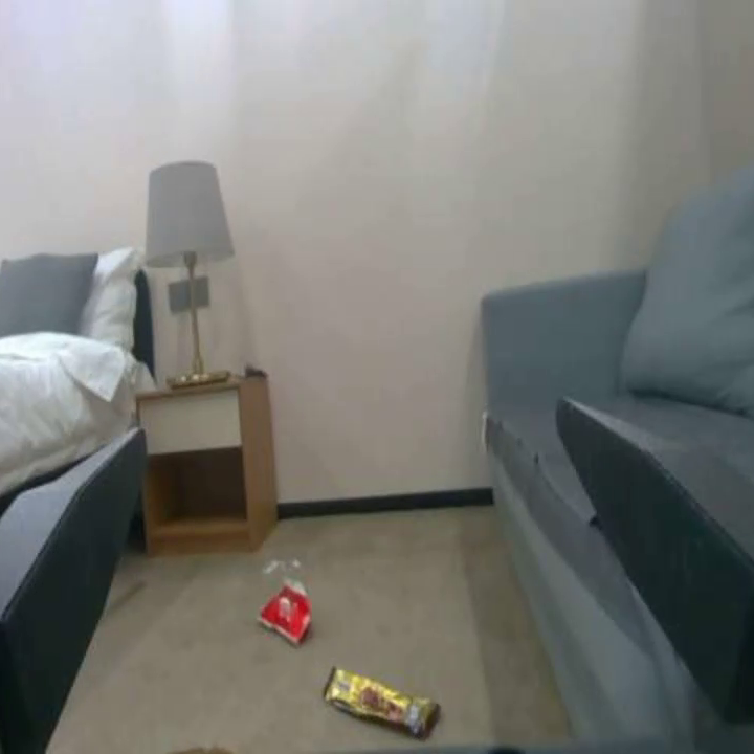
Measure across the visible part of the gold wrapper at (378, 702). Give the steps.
Physical size ≈ 20.8 cm
Opposite edges: (326, 684), (436, 723)
Size in pixels = √((436 − 326)² + (723 − 684)²) = 117 px
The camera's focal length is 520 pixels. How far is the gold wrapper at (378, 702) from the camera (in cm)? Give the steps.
Depth = focal length × physical size ÷ size in pixels = 520 × 20.8 ÷ 117 = 92.4 cm
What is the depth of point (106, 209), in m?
2.168
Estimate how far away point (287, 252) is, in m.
2.026
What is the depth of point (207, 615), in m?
1.341
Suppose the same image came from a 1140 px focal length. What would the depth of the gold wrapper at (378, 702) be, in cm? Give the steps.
Depth = focal length × physical size ÷ size in pixels = 1140 × 20.8 ÷ 117 = 202.7 cm
